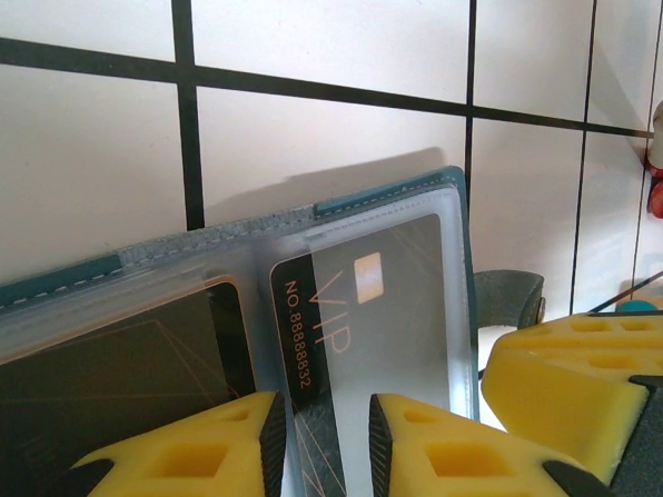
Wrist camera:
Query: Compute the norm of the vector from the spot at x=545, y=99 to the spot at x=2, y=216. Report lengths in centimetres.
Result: around 19.1 centimetres
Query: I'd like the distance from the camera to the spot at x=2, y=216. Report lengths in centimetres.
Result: around 6.9 centimetres
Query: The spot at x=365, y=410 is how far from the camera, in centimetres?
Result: around 10.9 centimetres
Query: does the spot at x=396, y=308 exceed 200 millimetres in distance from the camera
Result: no
